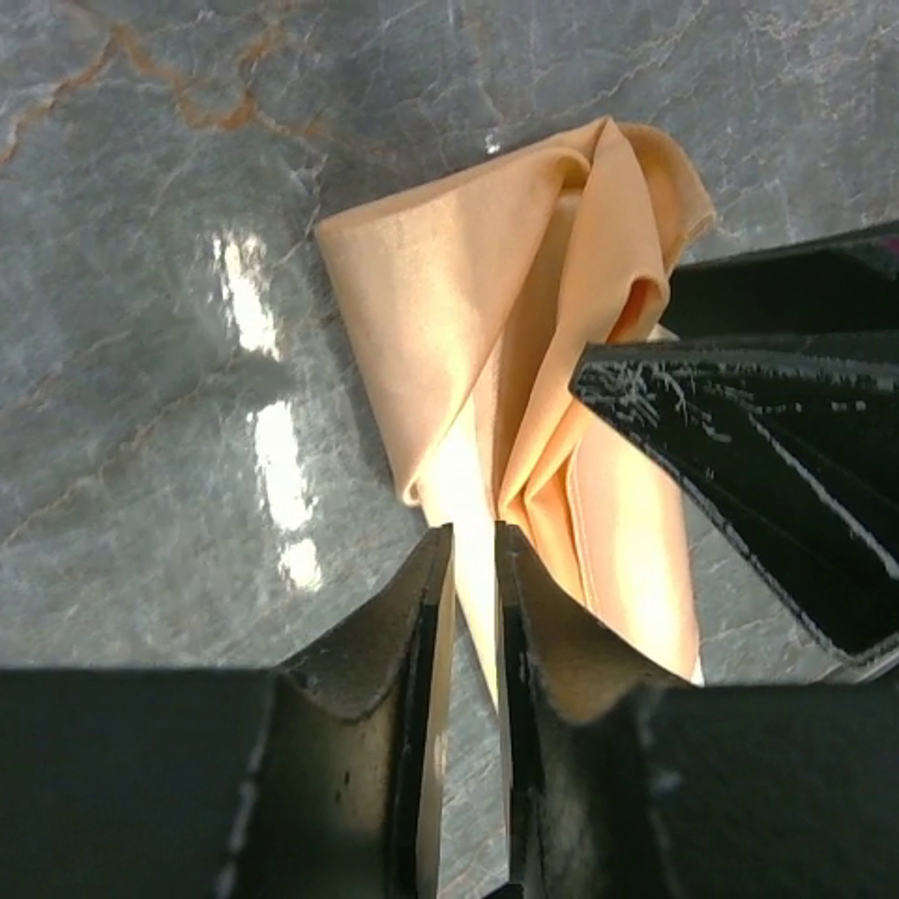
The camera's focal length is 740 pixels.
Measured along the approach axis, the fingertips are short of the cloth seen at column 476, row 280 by 6cm.
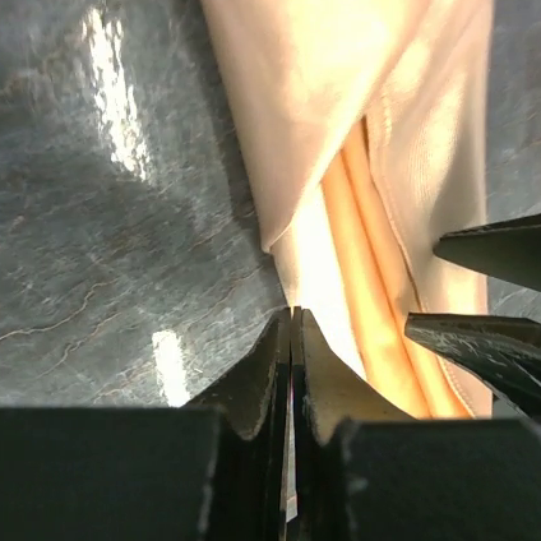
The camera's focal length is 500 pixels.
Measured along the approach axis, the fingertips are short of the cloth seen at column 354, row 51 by 3cm.
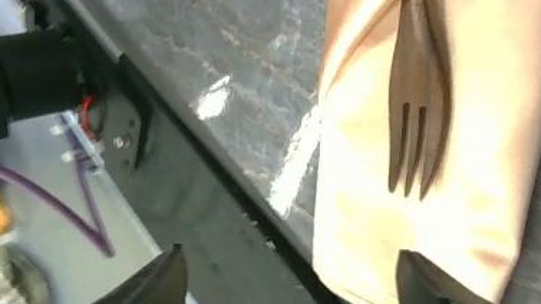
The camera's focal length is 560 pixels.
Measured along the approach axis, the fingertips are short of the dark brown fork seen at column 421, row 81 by 7cm.
